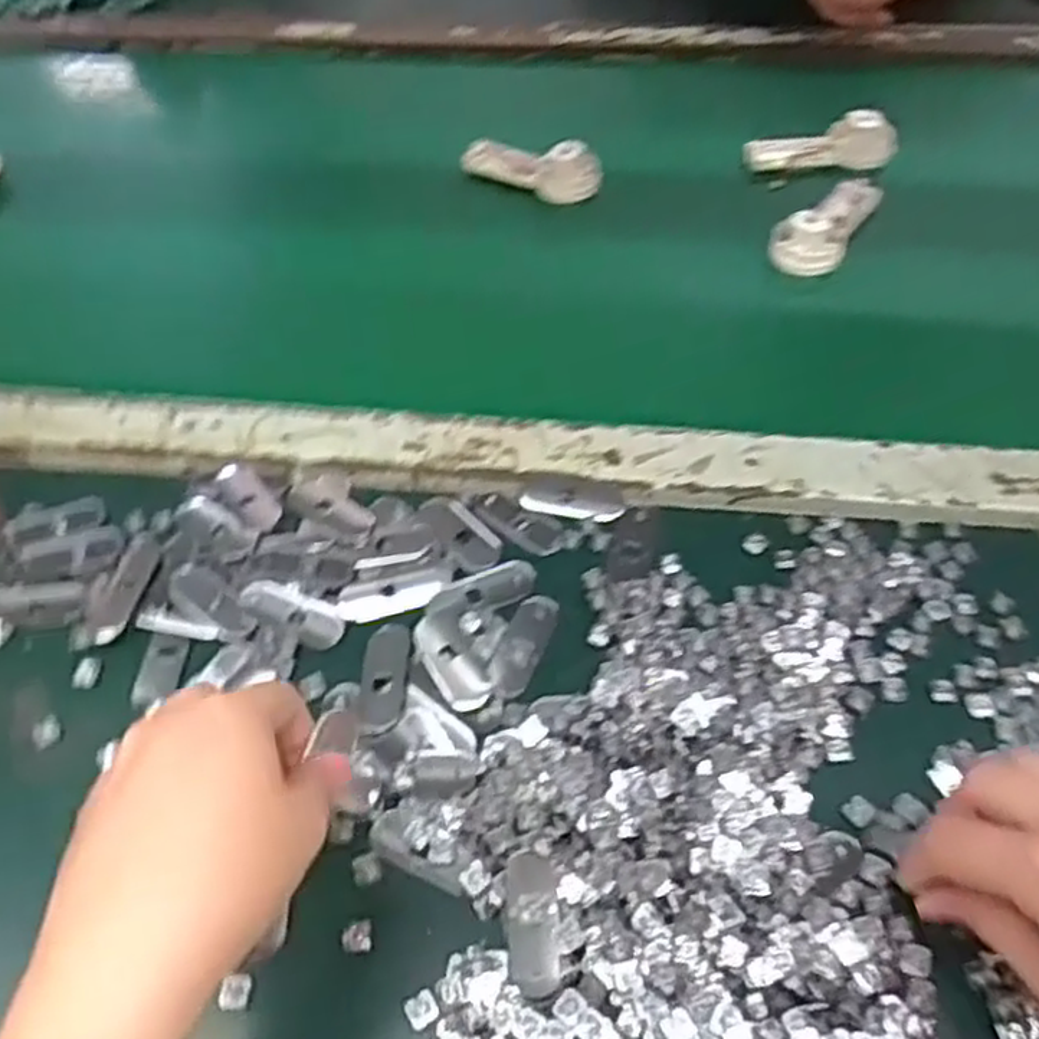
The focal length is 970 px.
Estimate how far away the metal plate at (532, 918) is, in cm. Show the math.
Endpoints: (528, 852), (535, 1002)
Real span ≈ 5.4 cm
Apparent span = √((535 - 528)² + (1002 - 852)²) = 150 px
Depth = focal length × real span / apparent span = 970 × 5.4 / 150 = 34.9 cm
